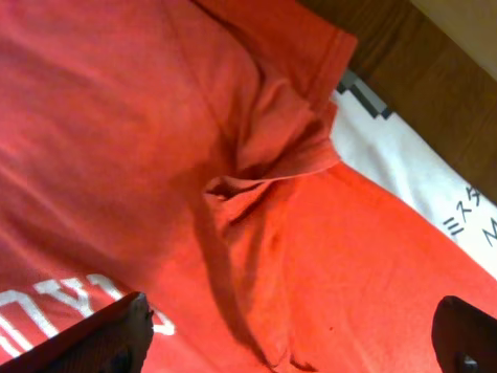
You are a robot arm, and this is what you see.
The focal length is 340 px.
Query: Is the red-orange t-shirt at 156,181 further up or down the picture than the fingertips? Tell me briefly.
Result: In the picture, the red-orange t-shirt at 156,181 appears further up.
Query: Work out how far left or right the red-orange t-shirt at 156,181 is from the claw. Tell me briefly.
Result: Estimate: 0.075 m left.
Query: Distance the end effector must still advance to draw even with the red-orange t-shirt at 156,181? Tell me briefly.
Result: Something like 0.098 m.
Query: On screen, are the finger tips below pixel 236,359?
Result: No.
